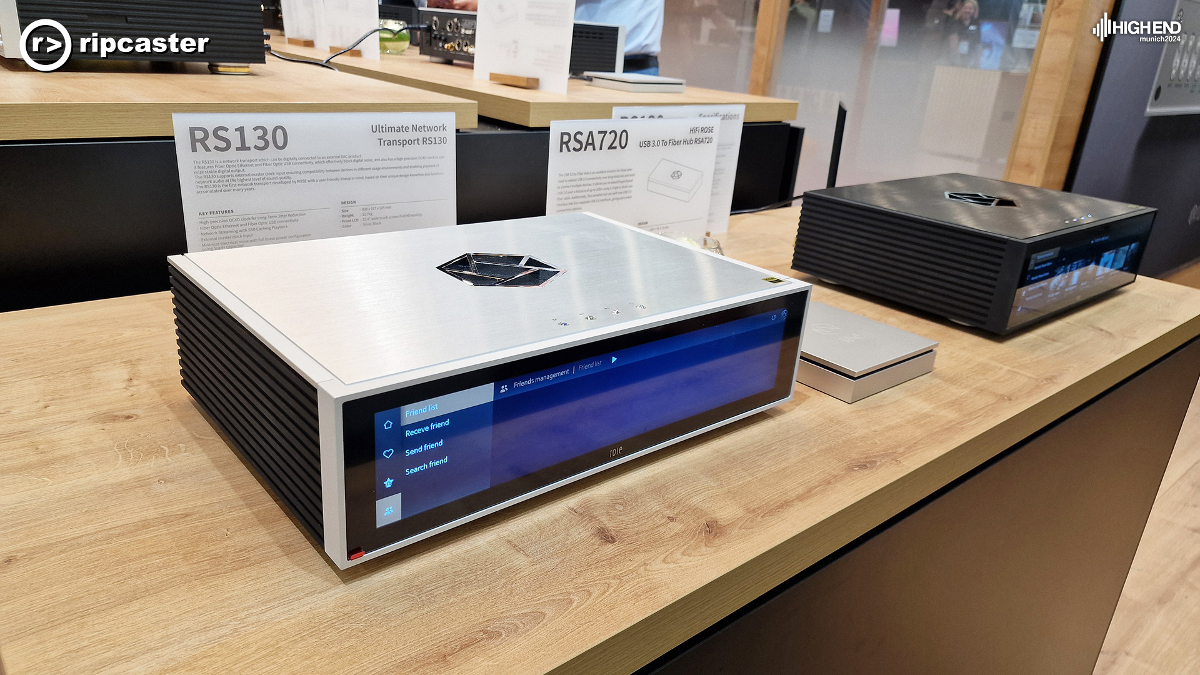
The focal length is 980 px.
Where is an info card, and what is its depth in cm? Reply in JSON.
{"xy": [312, 175], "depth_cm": 112.8}
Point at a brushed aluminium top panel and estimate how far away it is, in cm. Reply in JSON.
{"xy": [456, 315], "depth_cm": 78.5}
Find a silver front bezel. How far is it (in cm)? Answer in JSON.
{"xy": [424, 375], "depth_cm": 68.3}
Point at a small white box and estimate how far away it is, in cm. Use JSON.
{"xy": [858, 354], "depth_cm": 104.8}
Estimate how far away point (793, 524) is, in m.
0.81
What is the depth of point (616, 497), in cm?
82.3
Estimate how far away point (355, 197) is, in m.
1.17
